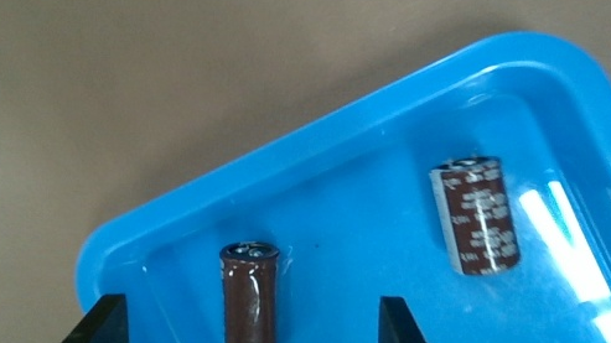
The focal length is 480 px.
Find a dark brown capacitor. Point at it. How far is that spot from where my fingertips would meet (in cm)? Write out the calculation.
Where the fingertips would meet: at (252, 326), depth ≈ 16.4 cm
Dark brown capacitor: at (247, 263), depth ≈ 22.1 cm
Forward = object depth − fingertip depth = 22.1 − 16.4 = 5.7 cm
Right of the fingertips ≈ -0.6 cm
Down from the fingertips ≈ -0.8 cm
Total distance = √(forward² + right² + down²) = √(5.7² + (-0.6)² + (-0.8)²) = 5.8 cm
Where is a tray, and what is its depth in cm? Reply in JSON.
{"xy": [337, 192], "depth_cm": 23.5}
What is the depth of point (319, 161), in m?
0.22
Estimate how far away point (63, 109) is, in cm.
27.1
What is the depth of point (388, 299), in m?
0.15
